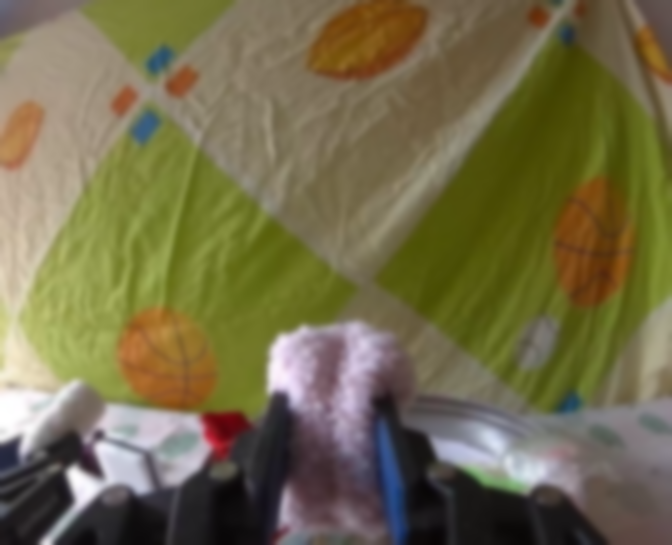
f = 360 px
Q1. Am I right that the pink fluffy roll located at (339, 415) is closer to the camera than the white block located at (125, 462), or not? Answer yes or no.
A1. Yes.

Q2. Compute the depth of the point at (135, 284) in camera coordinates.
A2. About 15.6 inches.

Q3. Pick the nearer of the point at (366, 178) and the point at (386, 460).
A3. The point at (386, 460).

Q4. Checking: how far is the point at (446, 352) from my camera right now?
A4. About 16.0 inches.

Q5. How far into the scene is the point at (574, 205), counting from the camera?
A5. About 14.6 inches.

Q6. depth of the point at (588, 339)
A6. About 14.9 inches.

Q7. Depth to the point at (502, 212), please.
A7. About 15.2 inches.

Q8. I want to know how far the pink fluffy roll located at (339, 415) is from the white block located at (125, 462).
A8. About 10.2 inches.

